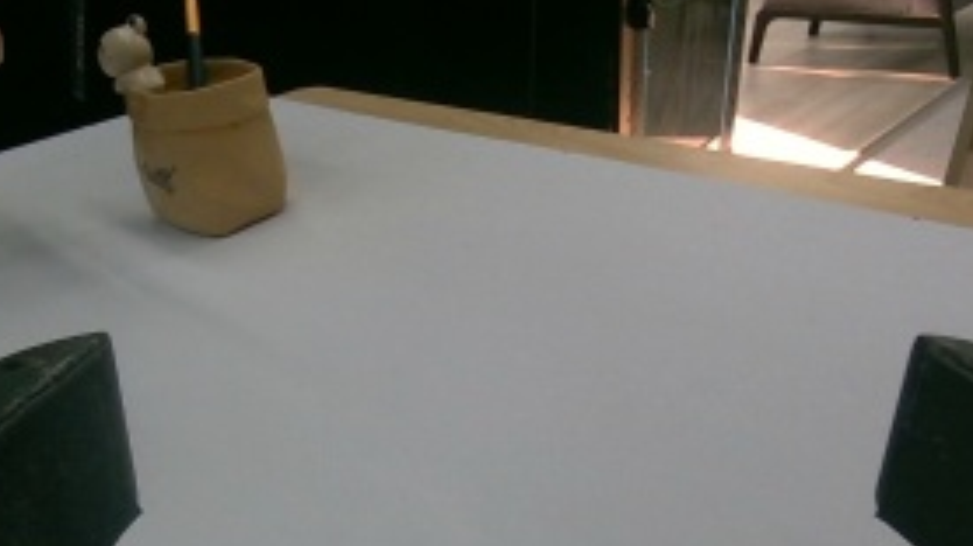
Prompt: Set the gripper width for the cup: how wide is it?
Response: The true width of the cup is 7 centimetres.

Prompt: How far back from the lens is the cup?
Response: The photo places the cup at a depth of 38 centimetres.

